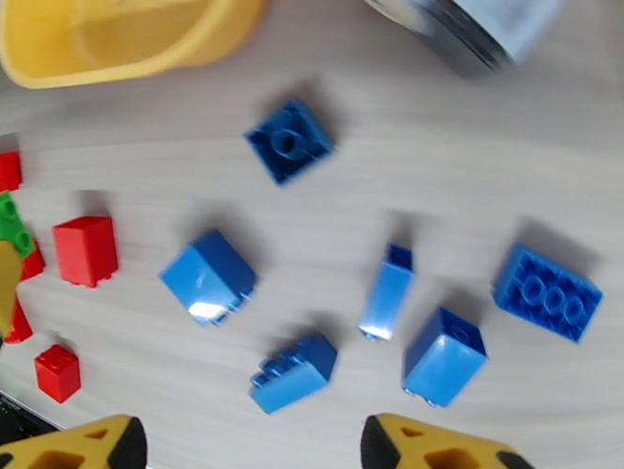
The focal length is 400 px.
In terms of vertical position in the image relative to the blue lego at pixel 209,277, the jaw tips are further down.
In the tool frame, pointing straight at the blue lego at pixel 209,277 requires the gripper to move down.
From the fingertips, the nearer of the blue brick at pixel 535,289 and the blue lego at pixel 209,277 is the blue lego.
